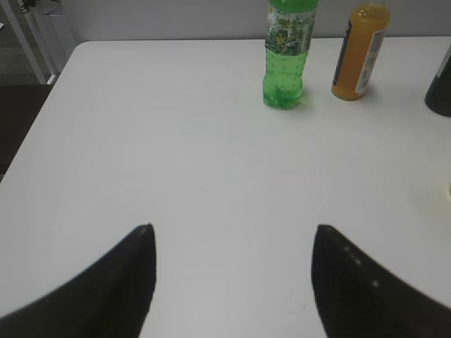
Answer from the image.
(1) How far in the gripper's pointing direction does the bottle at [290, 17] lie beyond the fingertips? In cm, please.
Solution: 37.7 centimetres
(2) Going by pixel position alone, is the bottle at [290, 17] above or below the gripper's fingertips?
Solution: Above
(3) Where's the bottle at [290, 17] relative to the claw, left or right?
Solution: Right
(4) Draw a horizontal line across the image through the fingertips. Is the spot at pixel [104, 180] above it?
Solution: Yes
